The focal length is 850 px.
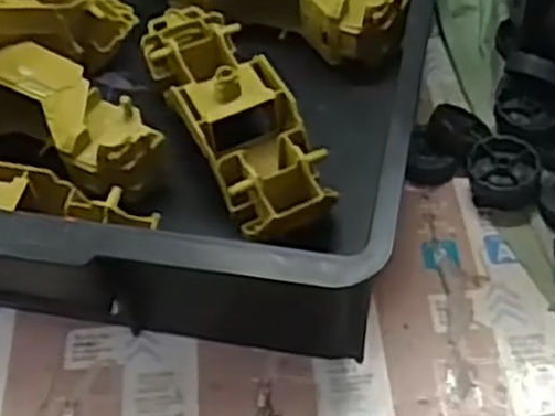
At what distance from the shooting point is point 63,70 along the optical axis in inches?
19.40

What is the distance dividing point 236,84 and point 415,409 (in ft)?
0.669

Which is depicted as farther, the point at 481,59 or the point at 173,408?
the point at 481,59

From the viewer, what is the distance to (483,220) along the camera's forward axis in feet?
1.580

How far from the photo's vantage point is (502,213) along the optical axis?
48.3cm

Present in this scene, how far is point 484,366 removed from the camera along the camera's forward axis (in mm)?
426

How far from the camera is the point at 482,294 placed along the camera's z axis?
0.453m

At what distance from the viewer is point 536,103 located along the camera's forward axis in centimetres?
50.2

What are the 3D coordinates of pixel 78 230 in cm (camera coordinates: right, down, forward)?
(-8.3, 0.9, 36.2)

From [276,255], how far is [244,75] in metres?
0.175

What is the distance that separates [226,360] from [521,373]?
14.9 cm

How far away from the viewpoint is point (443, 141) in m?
0.500

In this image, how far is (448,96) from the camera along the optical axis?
544mm

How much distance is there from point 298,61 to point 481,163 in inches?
5.95

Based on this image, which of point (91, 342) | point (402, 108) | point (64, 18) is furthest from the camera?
point (64, 18)

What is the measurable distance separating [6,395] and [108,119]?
0.155 metres

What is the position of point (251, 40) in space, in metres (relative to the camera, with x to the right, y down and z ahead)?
(-0.018, -0.112, 0.572)

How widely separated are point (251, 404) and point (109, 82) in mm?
251

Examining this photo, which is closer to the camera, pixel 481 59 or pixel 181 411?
pixel 181 411

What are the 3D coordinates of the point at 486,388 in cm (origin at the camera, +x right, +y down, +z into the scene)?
(10.4, 9.0, 41.8)

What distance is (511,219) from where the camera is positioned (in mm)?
480

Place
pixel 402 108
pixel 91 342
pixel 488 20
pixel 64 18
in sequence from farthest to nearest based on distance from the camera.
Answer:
1. pixel 488 20
2. pixel 64 18
3. pixel 91 342
4. pixel 402 108

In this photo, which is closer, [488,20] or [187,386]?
[187,386]
